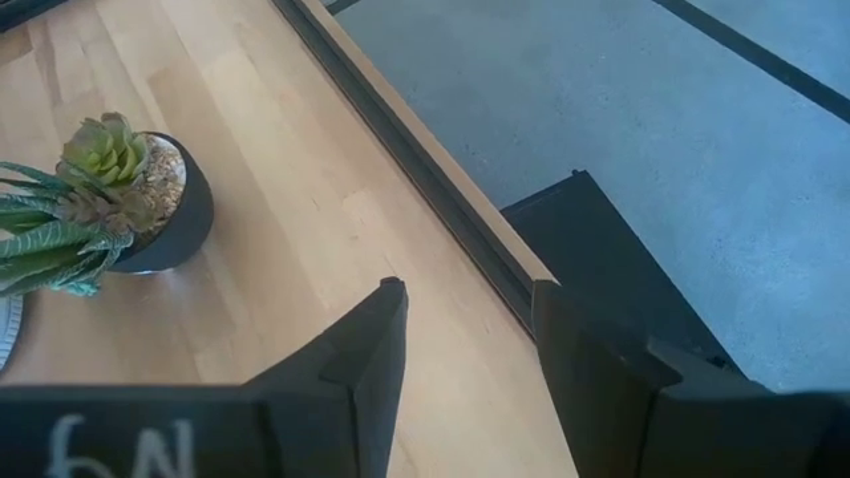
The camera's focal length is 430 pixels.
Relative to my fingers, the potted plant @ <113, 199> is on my left.
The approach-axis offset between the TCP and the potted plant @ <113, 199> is 15.3 centimeters.
